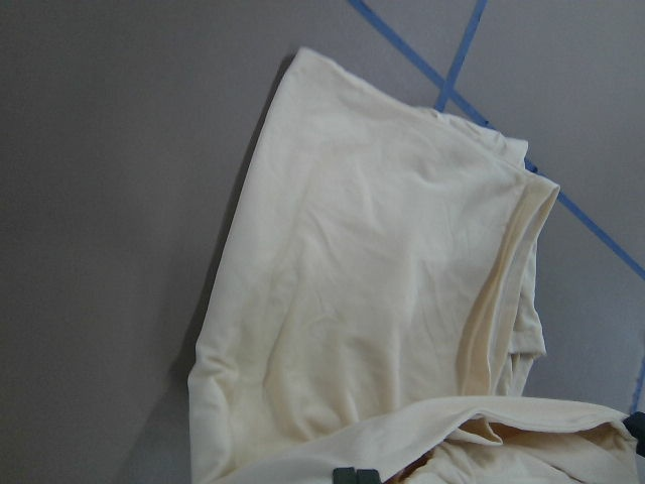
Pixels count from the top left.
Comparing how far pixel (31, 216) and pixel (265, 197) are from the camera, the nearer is pixel (31, 216).
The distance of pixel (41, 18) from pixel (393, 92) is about 23.8 centimetres.
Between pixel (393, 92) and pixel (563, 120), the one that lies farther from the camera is pixel (563, 120).
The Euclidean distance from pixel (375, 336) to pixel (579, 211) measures 28.8 centimetres.
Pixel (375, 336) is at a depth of 34.9 centimetres.
